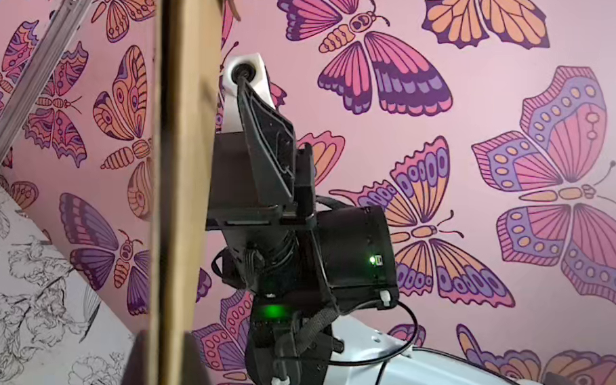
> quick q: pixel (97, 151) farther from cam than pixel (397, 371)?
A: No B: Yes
B
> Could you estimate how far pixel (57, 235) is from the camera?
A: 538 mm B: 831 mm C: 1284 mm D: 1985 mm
B
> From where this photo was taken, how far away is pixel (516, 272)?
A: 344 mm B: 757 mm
B
